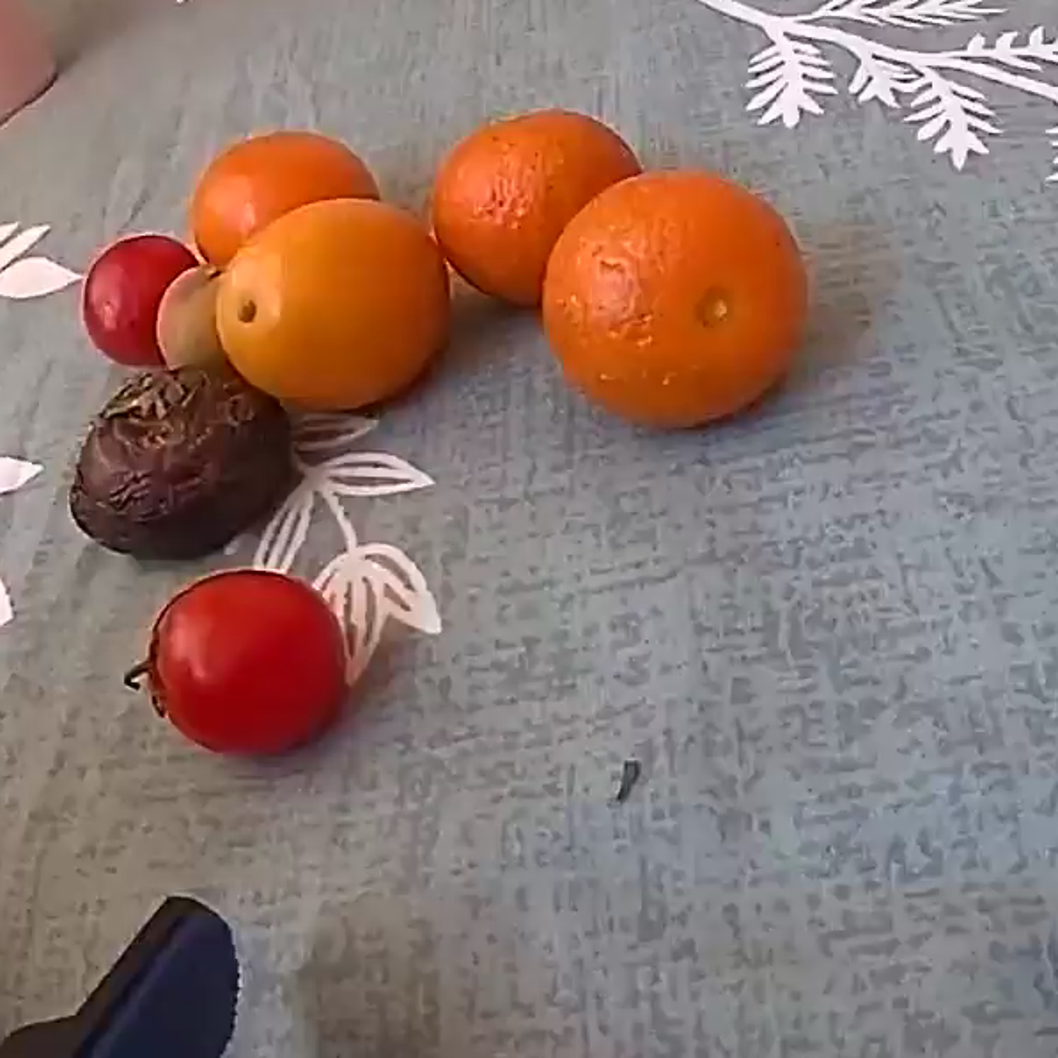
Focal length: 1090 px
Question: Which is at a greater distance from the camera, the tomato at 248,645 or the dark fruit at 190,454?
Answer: It's the dark fruit.

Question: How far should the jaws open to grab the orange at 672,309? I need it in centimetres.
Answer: It measures about 3.9 cm.

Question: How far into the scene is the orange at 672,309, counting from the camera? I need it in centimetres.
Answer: Somewhere near 15.0 cm.

